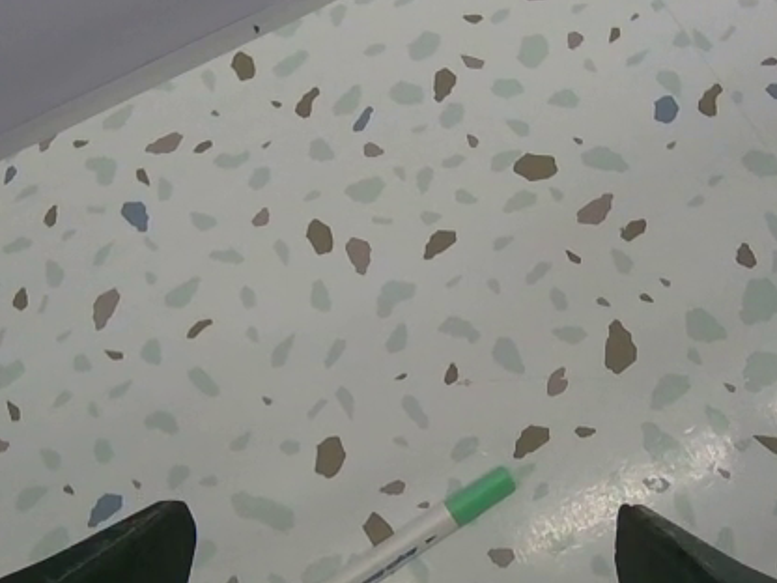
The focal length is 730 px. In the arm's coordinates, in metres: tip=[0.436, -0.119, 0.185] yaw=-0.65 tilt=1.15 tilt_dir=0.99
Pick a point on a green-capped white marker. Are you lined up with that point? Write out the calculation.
Green-capped white marker: at (494, 486)
Spot straight below the gripper: (479, 575)
Gap right in the image ≈ 0.006 m
Gap up in the image ≈ 0.036 m
Image right, in the arm's axes = (cos(yaw), sin(yaw)) = (cos(-0.65), sin(-0.65)) = (0.796, -0.605)
Image up, in the arm's axes = (-sin(yaw), cos(yaw)) = (0.605, 0.796)
Move = gap right × image right + gap up × image up = 0.006 × (0.796, -0.605) + 0.036 × (0.605, 0.796) = (0.027, 0.025) m
Target = tip + move = (0.436, -0.119) + (0.027, 0.025) = (0.463, -0.094) m
Length of the move = √(0.027² + 0.025²) = 0.037 m
Lined up (within 0.02 m)? 0.037 ≥ 0.02, so no
